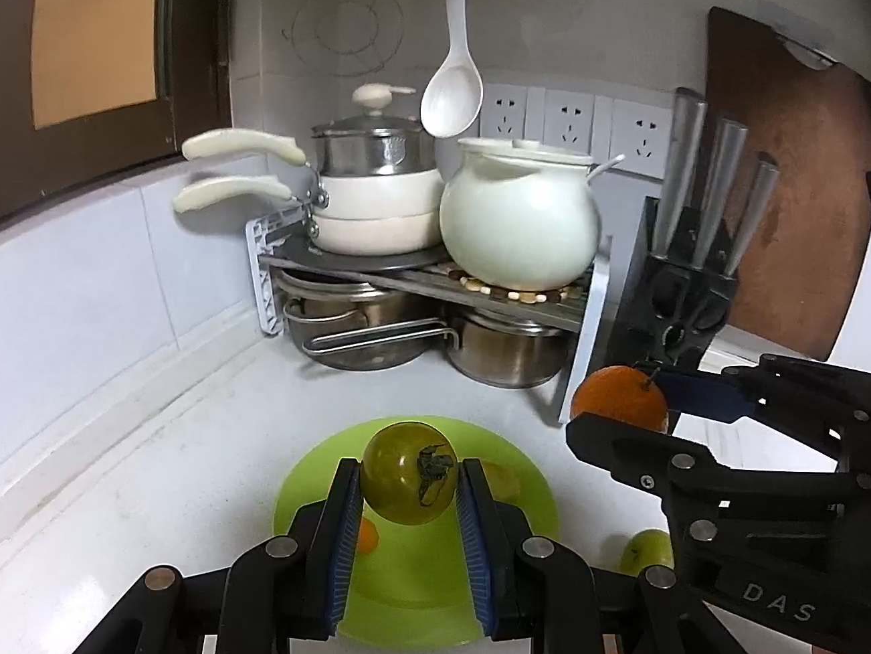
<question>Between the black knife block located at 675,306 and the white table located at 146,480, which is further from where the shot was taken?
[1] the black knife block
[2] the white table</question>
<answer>2</answer>
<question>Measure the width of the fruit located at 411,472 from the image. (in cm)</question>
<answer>2.6 centimetres</answer>
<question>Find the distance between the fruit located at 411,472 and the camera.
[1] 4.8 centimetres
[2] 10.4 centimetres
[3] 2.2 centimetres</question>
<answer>2</answer>
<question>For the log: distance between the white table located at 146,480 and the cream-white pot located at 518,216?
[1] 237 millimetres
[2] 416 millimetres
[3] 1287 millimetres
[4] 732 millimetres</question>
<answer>2</answer>
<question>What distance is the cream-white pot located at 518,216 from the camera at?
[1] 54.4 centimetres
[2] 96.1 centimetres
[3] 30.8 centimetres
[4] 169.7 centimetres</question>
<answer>3</answer>
